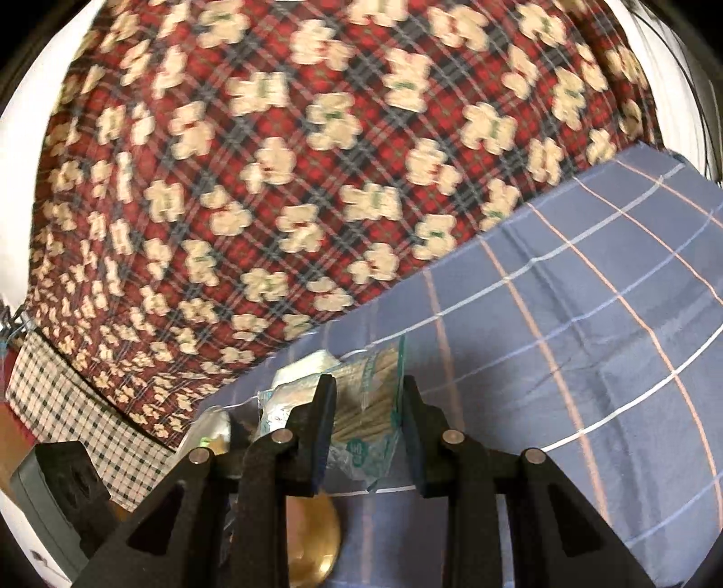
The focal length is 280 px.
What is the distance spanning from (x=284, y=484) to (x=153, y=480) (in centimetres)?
127.6

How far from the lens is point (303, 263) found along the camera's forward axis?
0.391 metres

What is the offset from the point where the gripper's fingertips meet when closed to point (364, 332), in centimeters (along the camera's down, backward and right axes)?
(-0.8, -25.6, -0.2)

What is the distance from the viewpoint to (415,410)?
0.090 meters

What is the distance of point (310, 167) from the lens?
0.302 meters

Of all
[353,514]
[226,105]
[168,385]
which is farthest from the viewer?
[168,385]

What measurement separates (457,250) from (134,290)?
57.1cm

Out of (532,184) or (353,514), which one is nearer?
(353,514)

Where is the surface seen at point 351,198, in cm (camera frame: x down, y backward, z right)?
(-14.5, -33.5, -1.7)

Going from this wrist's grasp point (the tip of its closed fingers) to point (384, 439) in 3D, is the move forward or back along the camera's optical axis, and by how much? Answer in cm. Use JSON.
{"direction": "back", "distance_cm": 1.8}

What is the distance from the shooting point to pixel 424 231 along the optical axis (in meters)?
0.371

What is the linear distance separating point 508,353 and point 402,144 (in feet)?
0.861

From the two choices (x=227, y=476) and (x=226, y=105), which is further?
(x=226, y=105)

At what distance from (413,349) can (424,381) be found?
0.048 metres

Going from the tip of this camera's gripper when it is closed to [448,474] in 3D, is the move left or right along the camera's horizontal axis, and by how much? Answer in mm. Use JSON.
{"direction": "right", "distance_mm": 22}

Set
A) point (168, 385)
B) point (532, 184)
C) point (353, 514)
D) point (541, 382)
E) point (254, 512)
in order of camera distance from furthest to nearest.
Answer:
1. point (168, 385)
2. point (532, 184)
3. point (353, 514)
4. point (541, 382)
5. point (254, 512)

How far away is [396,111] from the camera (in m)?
0.264

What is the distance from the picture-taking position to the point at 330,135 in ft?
0.913

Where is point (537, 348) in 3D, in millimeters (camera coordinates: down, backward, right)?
(31, -203, 148)

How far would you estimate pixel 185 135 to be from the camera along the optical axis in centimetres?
24.2

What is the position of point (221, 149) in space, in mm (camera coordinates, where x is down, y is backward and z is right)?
(-201, -269, -178)

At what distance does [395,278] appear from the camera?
16.61 inches

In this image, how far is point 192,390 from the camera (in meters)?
0.665

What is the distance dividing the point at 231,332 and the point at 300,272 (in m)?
0.191

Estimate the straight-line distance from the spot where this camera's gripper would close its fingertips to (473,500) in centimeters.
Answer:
8.2

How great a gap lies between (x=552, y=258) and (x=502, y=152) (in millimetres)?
154

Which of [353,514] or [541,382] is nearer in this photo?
[541,382]
